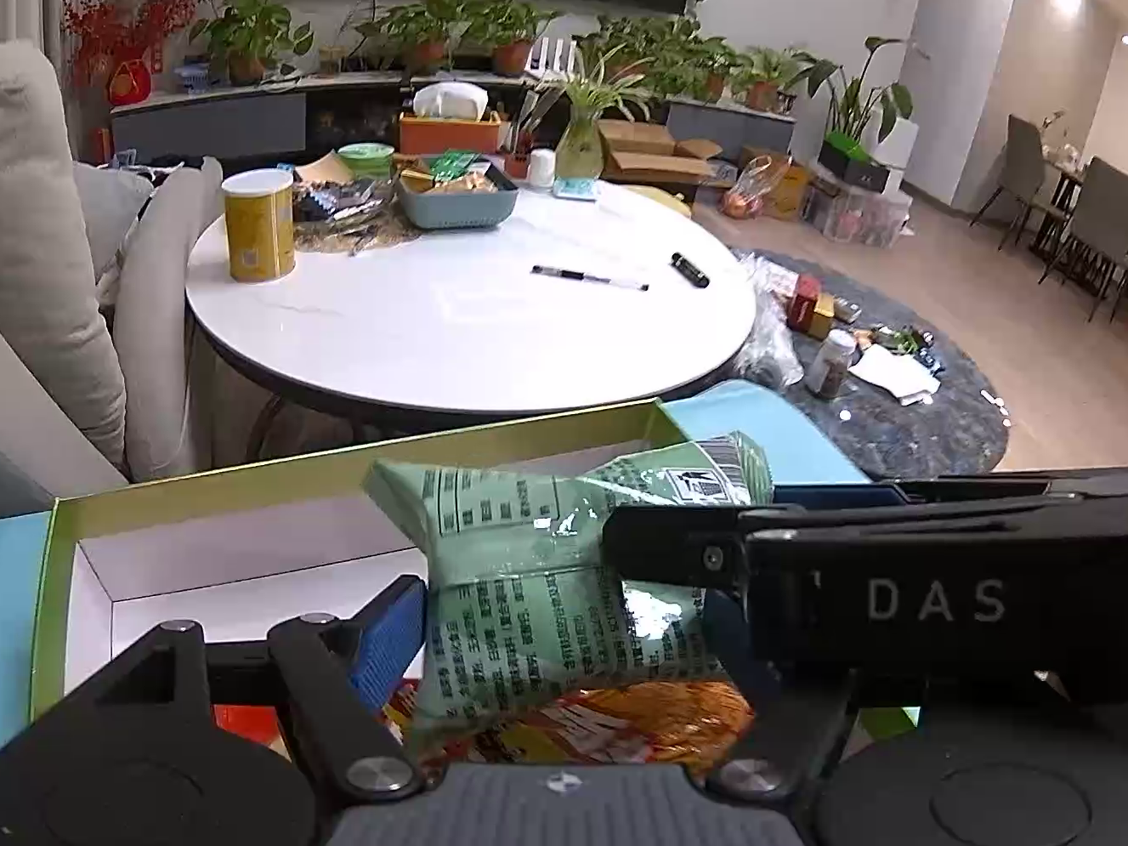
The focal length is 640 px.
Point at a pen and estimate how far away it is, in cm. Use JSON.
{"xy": [556, 272], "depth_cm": 76.0}
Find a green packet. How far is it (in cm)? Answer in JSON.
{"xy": [528, 621], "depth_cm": 13.0}
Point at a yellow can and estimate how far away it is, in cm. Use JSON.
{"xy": [258, 211], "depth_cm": 61.3}
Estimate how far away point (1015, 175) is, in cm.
304.9
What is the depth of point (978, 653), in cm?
6.7
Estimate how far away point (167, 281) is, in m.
0.569
